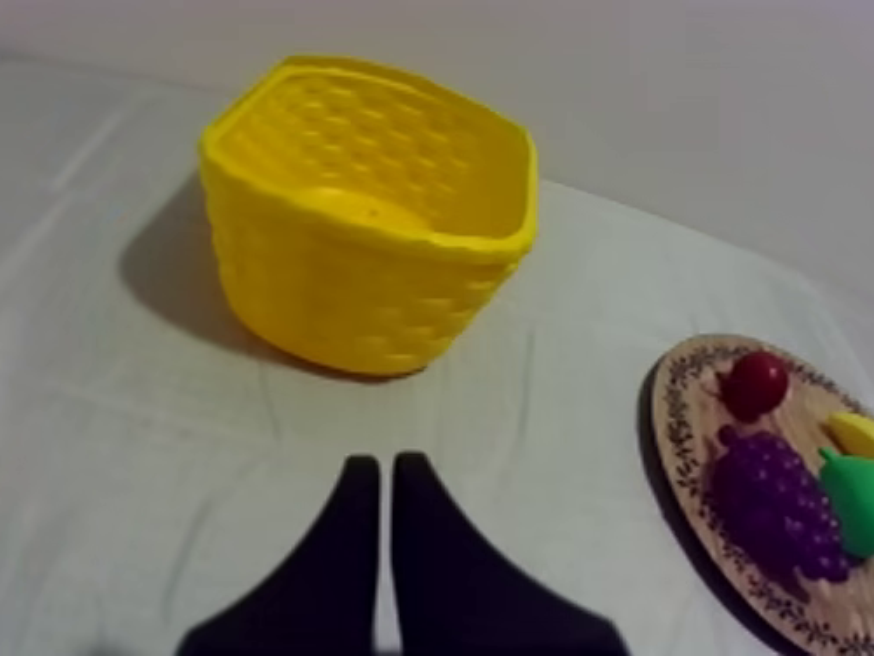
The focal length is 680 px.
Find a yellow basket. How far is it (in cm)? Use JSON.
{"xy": [368, 173], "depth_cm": 54.0}
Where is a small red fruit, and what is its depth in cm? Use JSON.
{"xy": [754, 386], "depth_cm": 45.9}
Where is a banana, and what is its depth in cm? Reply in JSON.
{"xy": [864, 438], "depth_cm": 45.8}
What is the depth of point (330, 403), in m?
0.387
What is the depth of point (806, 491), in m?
0.351
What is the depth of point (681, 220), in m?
0.725
